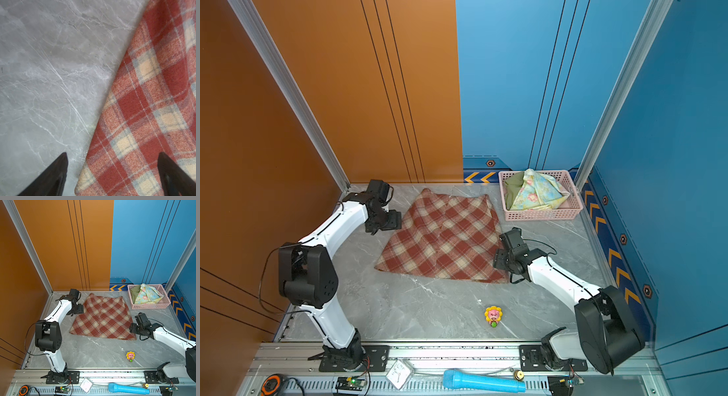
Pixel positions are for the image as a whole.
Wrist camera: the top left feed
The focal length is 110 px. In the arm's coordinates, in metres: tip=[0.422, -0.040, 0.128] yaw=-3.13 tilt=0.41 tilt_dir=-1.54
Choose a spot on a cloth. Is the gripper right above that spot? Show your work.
Cloth: at (181, 101)
Where the gripper would land: (112, 123)
Offset right in the image ≈ 0.110 m
Offset up in the image ≈ 0.038 m
Image right, in the arm's axes = (cos(yaw), sin(yaw)) = (cos(-3.13), sin(-3.13)) = (-1.000, -0.012)
Image up, in the arm's axes = (-sin(yaw), cos(yaw)) = (0.012, -1.000)
Move = offset right × image right + offset up × image up = 0.110 × (-1.000, -0.012) + 0.038 × (0.012, -1.000) = (-0.110, -0.039) m
Target = tip + move = (0.422, -0.040) + (-0.110, -0.039) = (0.312, -0.079) m
Distance to move = √((-0.110)² + (-0.039)²) = 0.117 m
Lined up (within 0.02 m)? 0.117 ≥ 0.02, so no
